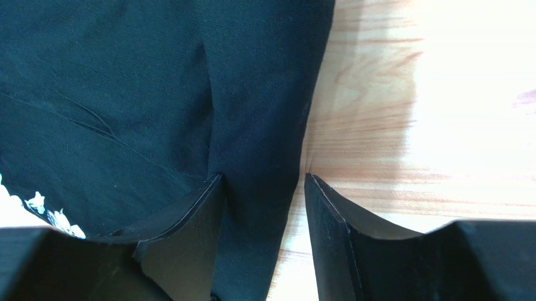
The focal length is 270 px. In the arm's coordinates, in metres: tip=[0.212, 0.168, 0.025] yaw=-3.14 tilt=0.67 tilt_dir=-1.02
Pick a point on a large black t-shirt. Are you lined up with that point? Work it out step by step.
Large black t-shirt: at (157, 88)
Going straight down, the gripper lands at: (263, 180)
Error right in the picture ≈ -0.067 m
Error up in the picture ≈ 0.048 m
Picture right, in the arm's axes = (cos(yaw), sin(yaw)) = (cos(-3.14), sin(-3.14)) = (-1.000, -0.002)
Picture up, in the arm's axes = (-sin(yaw), cos(yaw)) = (0.002, -1.000)
Move = error right × picture right + error up × picture up = -0.067 × (-1.000, -0.002) + 0.048 × (0.002, -1.000) = (0.067, -0.048) m
Goal = tip + move = (0.212, 0.168) + (0.067, -0.048) = (0.279, 0.120) m
Length of the move = √(0.067² + (-0.048)²) = 0.082 m
Lined up (within 0.02 m)? 0.082 ≥ 0.02, so no
